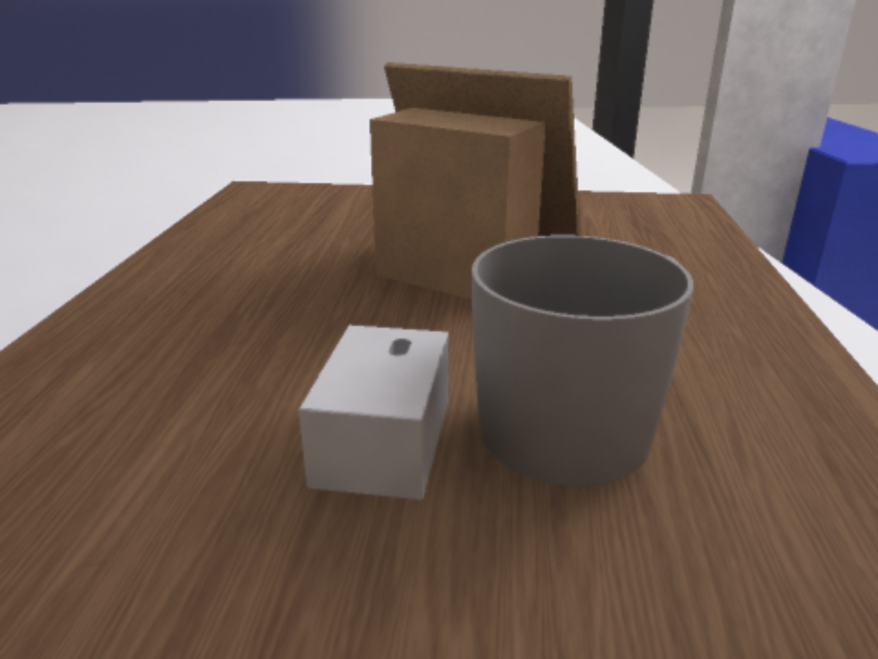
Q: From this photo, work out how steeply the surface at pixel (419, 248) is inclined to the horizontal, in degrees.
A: ~90°
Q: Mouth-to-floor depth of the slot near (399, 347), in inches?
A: ~0.3 inches
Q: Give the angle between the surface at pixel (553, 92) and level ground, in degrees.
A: ~69°
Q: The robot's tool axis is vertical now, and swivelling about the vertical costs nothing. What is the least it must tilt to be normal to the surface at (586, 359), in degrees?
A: ~88°
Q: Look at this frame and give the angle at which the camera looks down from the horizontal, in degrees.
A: ~27°
